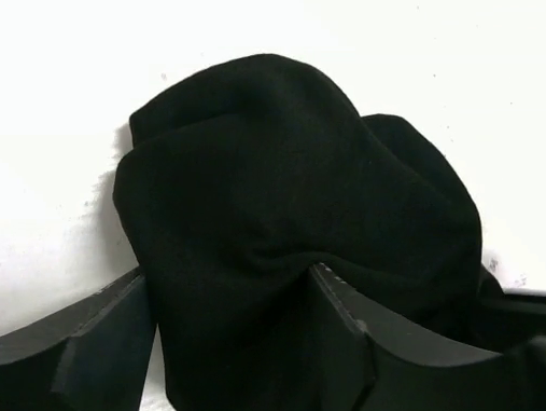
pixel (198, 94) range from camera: 15.9 centimetres
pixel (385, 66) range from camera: 23.3 centimetres
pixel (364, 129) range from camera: 18.3 centimetres
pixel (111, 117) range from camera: 15.7 centimetres
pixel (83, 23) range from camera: 15.5 centimetres
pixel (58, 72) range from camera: 14.9 centimetres
